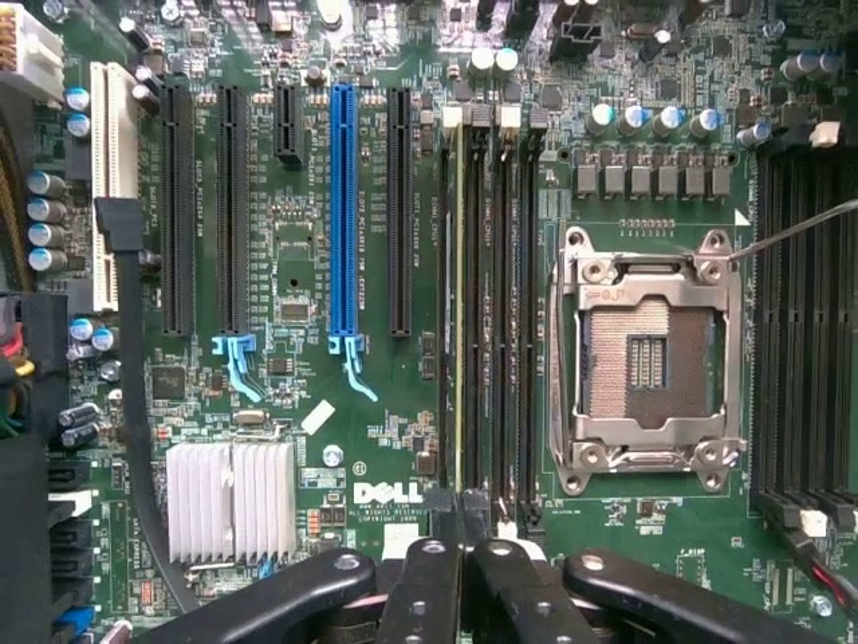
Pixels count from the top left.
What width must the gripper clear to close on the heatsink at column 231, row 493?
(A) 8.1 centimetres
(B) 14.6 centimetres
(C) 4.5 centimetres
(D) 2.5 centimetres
C
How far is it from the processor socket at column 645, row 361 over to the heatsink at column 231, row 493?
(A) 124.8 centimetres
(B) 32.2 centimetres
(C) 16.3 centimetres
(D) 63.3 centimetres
C
